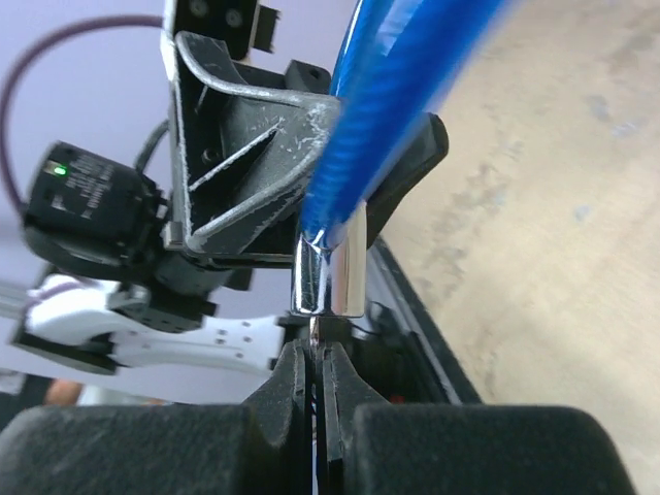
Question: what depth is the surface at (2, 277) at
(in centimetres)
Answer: 67.9

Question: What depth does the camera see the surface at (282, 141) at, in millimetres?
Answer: 140

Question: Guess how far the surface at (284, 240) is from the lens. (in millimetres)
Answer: 173

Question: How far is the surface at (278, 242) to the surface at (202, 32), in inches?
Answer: 4.9

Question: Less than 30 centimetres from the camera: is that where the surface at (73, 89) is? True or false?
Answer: False

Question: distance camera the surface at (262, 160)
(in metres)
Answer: 0.150

